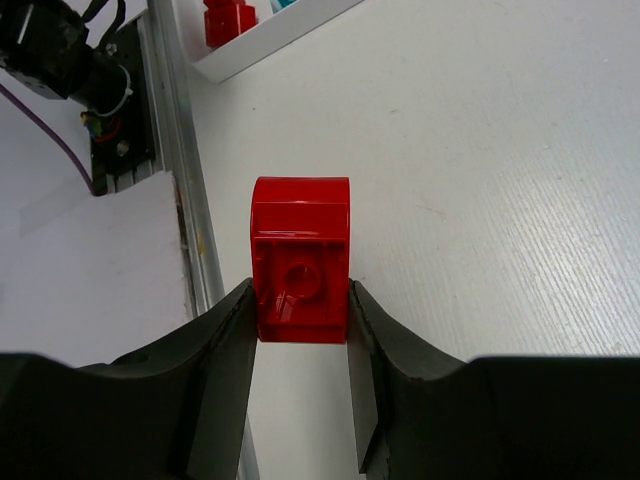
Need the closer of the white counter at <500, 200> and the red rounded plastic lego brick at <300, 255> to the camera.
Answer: The red rounded plastic lego brick.
